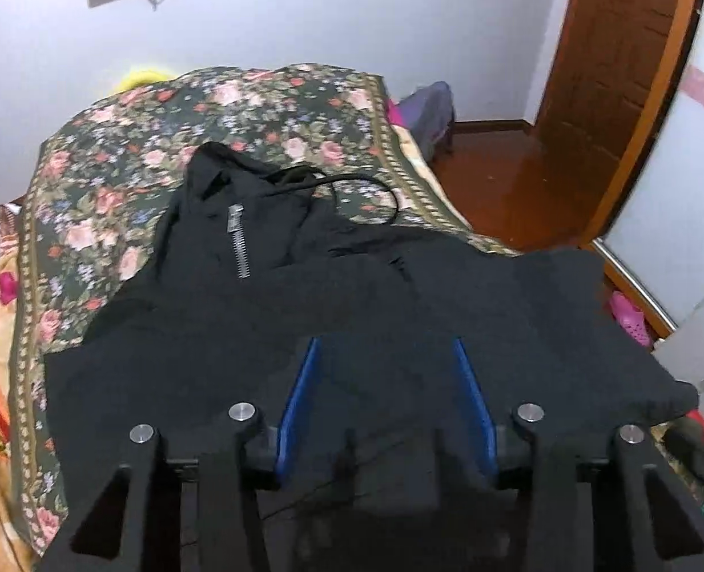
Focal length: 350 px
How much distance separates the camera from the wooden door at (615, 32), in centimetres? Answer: The wooden door at (615, 32) sits about 101.4 centimetres away.
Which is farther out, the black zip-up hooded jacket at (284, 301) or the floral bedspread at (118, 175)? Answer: The floral bedspread, it's more distant.
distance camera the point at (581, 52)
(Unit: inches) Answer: Estimated at 49.5 inches.
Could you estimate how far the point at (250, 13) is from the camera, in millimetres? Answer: It's 954 millimetres away.
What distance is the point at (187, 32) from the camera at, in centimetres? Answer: 91.3 centimetres from the camera.
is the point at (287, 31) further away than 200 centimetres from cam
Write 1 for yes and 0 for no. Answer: 0
